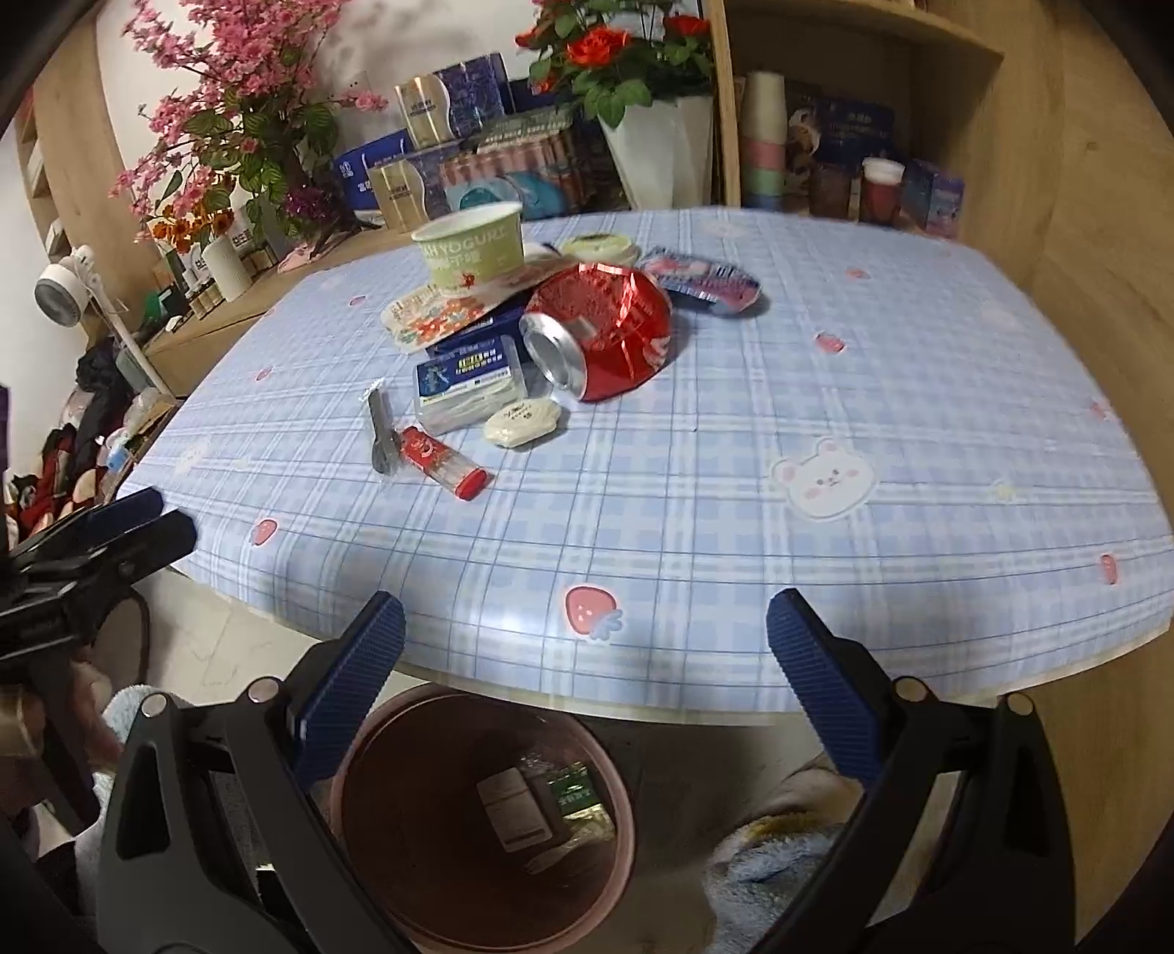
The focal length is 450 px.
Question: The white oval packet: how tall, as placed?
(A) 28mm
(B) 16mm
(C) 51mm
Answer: (B) 16mm

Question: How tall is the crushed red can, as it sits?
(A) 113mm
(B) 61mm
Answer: (B) 61mm

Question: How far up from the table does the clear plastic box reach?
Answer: 34mm

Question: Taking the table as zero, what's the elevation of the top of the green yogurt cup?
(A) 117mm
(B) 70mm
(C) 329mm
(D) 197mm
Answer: (A) 117mm

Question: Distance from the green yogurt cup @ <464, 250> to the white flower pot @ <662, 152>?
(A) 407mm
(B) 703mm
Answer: (A) 407mm

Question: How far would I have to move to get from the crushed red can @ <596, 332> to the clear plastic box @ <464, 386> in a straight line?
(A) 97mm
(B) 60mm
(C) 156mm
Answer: (A) 97mm

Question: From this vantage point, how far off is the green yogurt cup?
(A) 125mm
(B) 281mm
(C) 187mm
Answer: (B) 281mm

